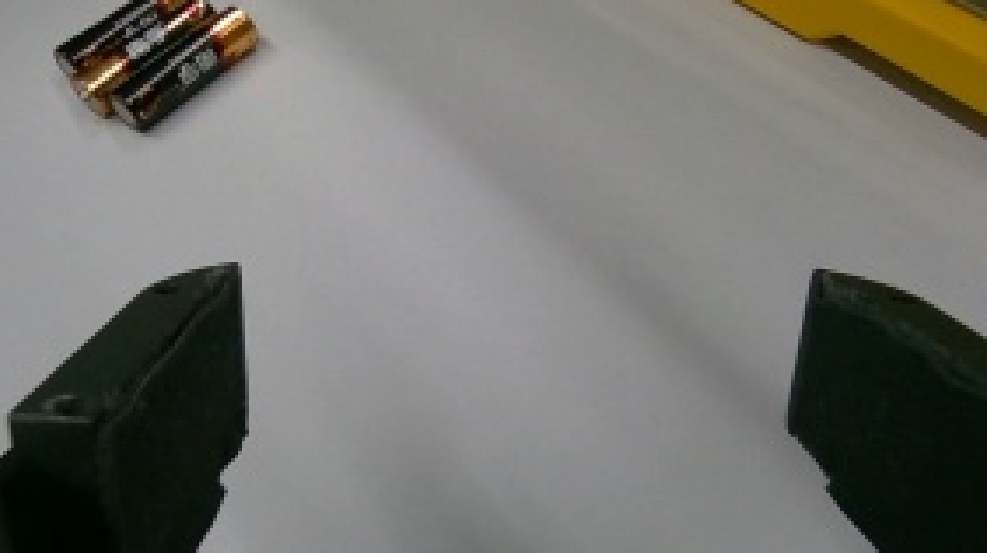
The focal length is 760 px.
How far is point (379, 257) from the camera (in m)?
0.198
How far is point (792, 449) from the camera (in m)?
0.164
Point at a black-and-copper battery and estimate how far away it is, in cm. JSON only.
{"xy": [201, 57], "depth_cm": 23.4}
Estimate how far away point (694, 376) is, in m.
0.175
